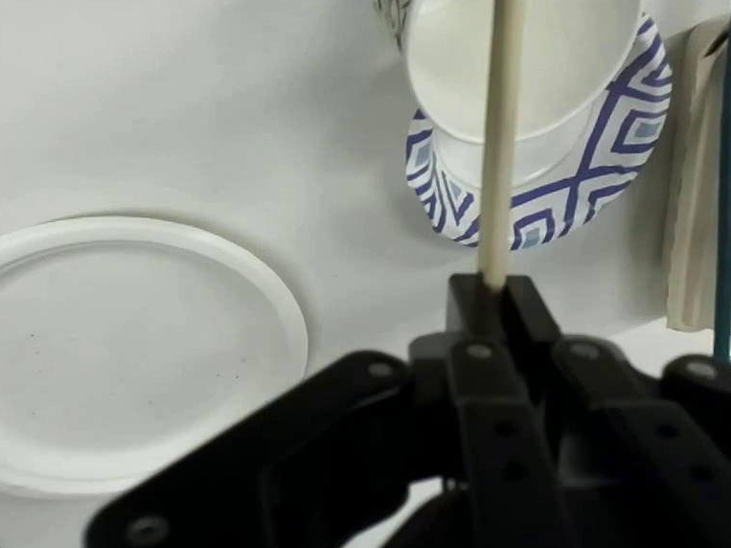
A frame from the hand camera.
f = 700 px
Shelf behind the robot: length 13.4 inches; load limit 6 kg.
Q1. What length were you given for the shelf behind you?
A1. The shelf behind me is 13.4 inches long.

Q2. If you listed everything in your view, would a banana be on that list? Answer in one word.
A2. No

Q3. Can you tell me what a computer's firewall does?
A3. Filters network traffic

Q4. Give me the depth of the round purple-and-white patterned dish at [642, 127]. (in cm) A rough figure will do. Leave out the unit.
A4. 39

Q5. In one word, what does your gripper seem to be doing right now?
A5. Holding

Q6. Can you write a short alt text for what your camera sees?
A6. A black gripper holds a pale stick above a white surface with a white plate, a cup and a patterned dish.

